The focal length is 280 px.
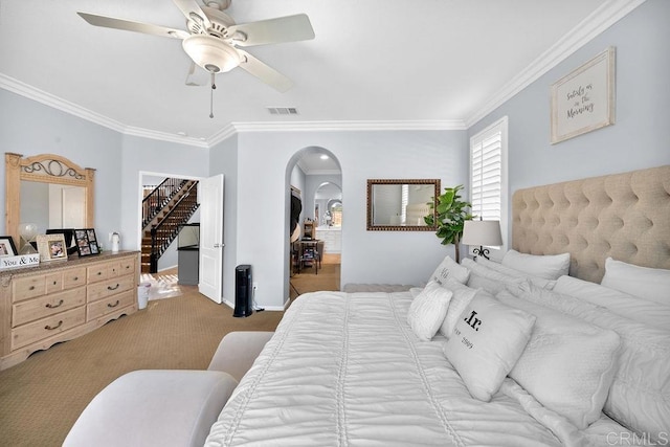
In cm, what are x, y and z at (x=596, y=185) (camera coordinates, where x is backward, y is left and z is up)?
(-167, -157, 23)

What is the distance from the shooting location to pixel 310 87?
2.82m

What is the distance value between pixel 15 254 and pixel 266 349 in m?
3.04

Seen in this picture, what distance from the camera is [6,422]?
1.78 metres

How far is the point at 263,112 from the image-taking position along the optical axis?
3.50m

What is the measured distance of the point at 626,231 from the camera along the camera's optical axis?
1487mm

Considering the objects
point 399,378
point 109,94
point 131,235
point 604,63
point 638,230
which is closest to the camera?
point 399,378

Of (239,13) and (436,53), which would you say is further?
(436,53)

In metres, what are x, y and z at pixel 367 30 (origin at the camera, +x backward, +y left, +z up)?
(-1.96, -0.23, 1.36)

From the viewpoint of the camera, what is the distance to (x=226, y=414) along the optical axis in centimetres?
93

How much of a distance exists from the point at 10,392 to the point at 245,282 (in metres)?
2.13

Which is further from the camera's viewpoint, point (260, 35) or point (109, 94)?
point (109, 94)

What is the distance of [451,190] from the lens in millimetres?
3221

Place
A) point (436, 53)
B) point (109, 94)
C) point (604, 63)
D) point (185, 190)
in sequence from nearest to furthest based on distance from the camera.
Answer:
point (604, 63), point (436, 53), point (109, 94), point (185, 190)

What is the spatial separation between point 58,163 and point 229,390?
3.72 m

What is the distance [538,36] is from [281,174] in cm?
304

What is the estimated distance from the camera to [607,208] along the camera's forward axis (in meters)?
1.60

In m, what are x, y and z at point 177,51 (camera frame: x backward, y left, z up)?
(-2.23, 1.26, 1.38)

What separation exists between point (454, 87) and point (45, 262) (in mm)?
4539

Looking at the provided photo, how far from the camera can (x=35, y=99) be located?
296cm

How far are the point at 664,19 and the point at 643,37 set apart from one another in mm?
97

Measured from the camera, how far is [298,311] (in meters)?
1.95

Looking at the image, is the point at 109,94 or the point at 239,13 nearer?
the point at 239,13
